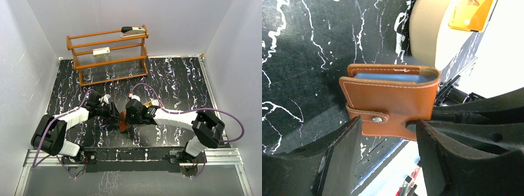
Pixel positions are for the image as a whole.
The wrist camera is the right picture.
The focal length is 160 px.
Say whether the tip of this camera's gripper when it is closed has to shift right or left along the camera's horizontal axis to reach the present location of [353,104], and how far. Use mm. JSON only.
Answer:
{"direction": "left", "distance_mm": 32}

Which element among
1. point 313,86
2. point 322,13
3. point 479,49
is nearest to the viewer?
point 322,13

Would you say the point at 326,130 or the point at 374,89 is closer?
the point at 374,89

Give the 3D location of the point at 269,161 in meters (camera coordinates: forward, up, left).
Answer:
(0.041, -0.016, 0.031)

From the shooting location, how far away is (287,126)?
0.417 feet

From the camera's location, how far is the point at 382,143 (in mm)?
309

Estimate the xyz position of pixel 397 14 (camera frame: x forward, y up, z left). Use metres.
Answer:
(0.166, 0.088, -0.008)

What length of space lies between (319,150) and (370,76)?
70 mm

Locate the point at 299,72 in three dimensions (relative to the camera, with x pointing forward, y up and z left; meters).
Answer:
(0.114, 0.019, 0.065)

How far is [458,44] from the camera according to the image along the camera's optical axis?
0.816 ft

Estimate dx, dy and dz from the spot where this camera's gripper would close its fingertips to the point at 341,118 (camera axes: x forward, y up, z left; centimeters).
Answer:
(2.6, -0.2, 5.1)

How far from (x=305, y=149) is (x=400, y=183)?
752mm

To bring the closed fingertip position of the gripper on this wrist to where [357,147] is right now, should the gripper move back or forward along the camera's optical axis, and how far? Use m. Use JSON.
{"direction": "back", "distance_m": 0.020}

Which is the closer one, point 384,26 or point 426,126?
point 426,126

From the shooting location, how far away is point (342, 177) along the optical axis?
0.296 feet

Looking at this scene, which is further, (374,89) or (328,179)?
(374,89)

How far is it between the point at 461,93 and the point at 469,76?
30.5 centimetres

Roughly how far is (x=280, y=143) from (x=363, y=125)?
7.5cm

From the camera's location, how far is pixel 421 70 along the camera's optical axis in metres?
0.122

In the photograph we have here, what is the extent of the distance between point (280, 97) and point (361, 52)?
0.252 ft

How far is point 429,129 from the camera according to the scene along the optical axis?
109mm

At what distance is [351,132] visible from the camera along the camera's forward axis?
0.109m

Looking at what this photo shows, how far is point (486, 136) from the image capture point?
13.2cm

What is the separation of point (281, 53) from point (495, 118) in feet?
0.583

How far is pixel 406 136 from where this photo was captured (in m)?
0.186

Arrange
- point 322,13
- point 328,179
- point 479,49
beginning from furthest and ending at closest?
point 479,49 → point 322,13 → point 328,179

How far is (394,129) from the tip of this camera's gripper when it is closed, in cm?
3.3
